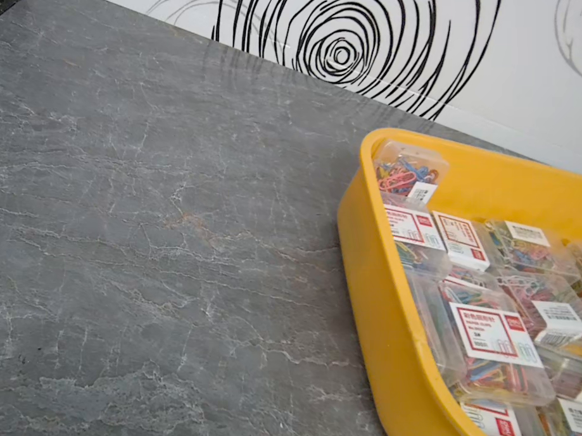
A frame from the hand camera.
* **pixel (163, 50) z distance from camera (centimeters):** 47.7
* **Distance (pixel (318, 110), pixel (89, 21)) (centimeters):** 27.9
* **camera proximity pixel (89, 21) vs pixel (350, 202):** pixel (350, 202)
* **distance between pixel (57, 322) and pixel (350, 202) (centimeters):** 23.0
